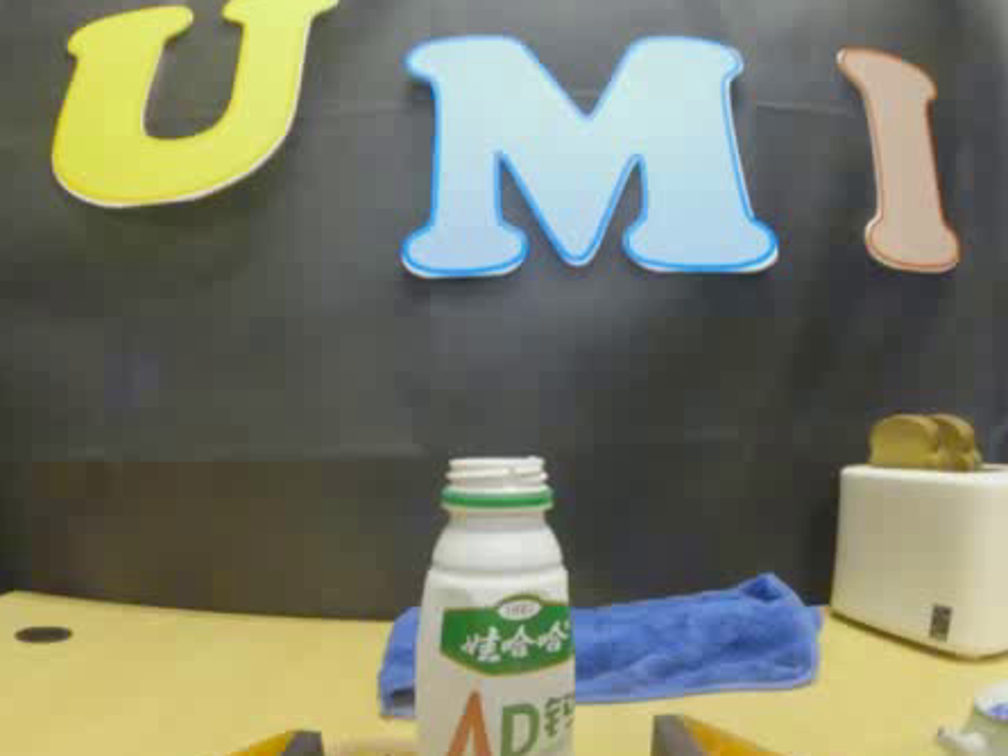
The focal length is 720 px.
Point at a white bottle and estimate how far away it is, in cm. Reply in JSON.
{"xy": [492, 607], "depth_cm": 23.7}
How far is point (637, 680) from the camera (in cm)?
48.4
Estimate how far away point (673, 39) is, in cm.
67.5
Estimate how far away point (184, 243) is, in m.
0.682
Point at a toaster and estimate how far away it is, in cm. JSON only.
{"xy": [954, 535], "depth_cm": 49.5}
